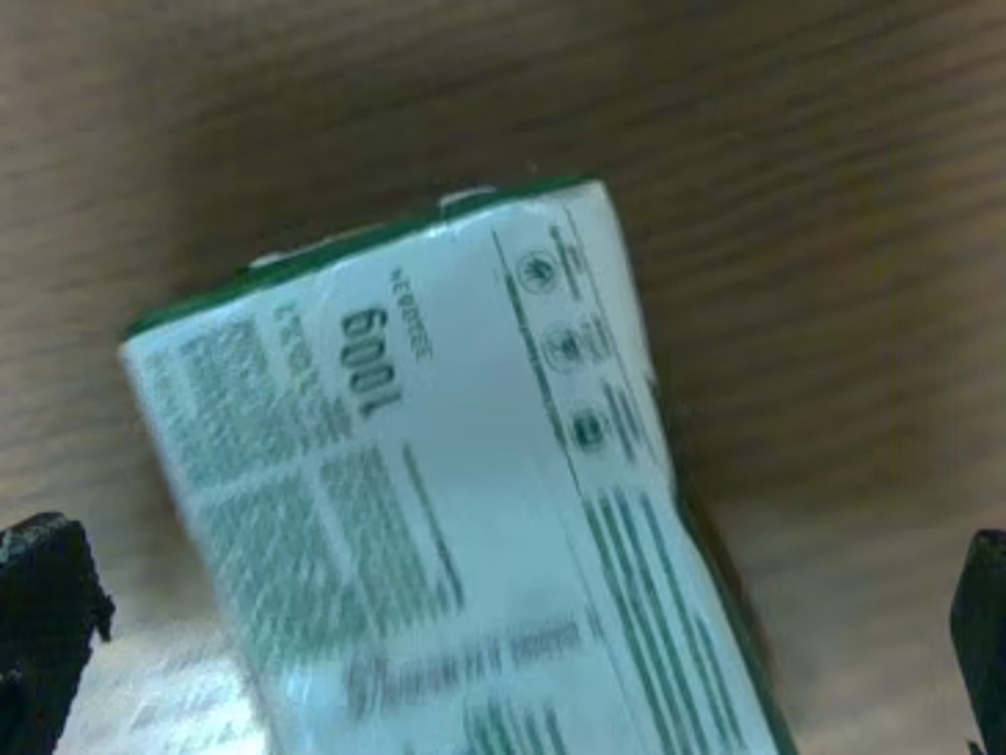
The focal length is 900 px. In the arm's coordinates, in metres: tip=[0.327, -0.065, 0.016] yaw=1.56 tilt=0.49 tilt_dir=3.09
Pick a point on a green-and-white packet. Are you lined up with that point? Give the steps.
Green-and-white packet: pixel (425, 511)
Spot straight below the gripper: (510, 600)
Gap right in the picture ≈ -0.009 m
Gap up in the picture ≈ 0.010 m
Picture right, in the arm's axes = (cos(yaw), sin(yaw)) = (cos(1.56), sin(1.56)) = (0.011, 1.000)
Picture up, in the arm's axes = (-sin(yaw), cos(yaw)) = (-1.000, 0.011)
Move = gap right · picture right + gap up · picture up = -0.009 · (0.011, 1.000) + 0.010 · (-1.000, 0.011) = (-0.010, -0.009) m
New position = tip + move = (0.327, -0.065) + (-0.010, -0.009) = (0.317, -0.074) m
Length of the move = √((-0.010)² + (-0.009)²) = 0.013 m
Lined up (within 0.02 m)? 0.013 < 0.02, so yes
